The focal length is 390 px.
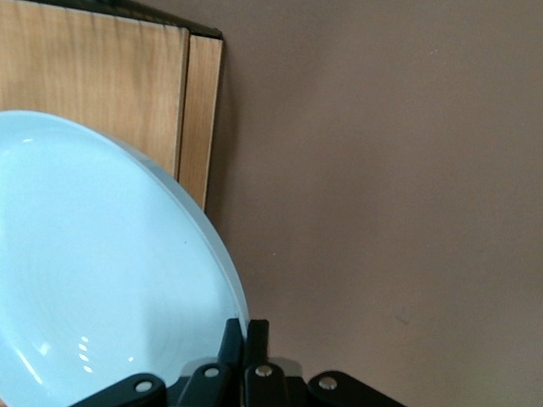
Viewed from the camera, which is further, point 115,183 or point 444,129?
point 444,129

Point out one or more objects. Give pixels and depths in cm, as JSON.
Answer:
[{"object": "plate", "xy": [81, 269], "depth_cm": 17.8}]

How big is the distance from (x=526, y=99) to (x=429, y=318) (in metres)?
0.257

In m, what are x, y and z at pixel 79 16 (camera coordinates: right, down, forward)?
(-0.095, -0.092, 0.189)

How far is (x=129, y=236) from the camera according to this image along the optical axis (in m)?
0.164

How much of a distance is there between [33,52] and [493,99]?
36.8 cm

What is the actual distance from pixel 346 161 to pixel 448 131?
3.99 inches

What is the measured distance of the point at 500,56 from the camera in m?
0.344

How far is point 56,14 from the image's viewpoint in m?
0.188

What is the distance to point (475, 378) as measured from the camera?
19.32 inches

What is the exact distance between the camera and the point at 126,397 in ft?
0.344

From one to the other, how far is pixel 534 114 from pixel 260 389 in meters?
0.384

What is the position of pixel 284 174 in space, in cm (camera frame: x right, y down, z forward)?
(1.3, -2.9, 39.1)

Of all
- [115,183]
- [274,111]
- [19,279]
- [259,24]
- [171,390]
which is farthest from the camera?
[274,111]

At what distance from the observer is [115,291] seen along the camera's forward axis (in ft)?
0.581

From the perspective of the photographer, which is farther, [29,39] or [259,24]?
[259,24]

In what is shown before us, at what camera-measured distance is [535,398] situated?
1.648ft

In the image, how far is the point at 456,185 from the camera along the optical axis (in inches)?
15.44
